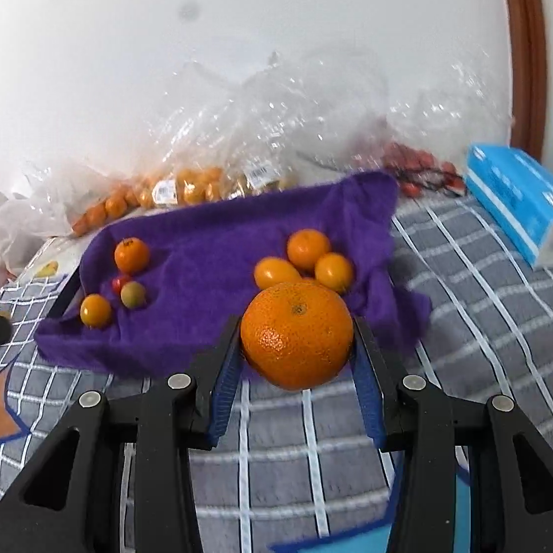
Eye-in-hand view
(1) If this photo were rotated 90 degrees counterclockwise, would the blue tissue pack end up nearer the top or bottom?
Solution: Top
(2) At a constant speed, which of the blue tissue pack or the oval orange fruit near (297, 330) would the camera reach later if heading straight for it?
Solution: The blue tissue pack
(3) If the image were rotated 180 degrees in its own plane, which side of the blue tissue pack would the oval orange fruit near (297, 330) be on, right or left?
Solution: Right
(4) Sweeping a ruler's edge top-to-bottom across the picture, which object does it meet first, the blue tissue pack or the oval orange fruit near (297, 330)?
Solution: The blue tissue pack
(5) First claim: the oval orange fruit near (297, 330) is not nearer the camera than the blue tissue pack. Second claim: the blue tissue pack is not nearer the camera than the oval orange fruit near (297, 330). Which is accurate, the second claim or the first claim?
Solution: The second claim
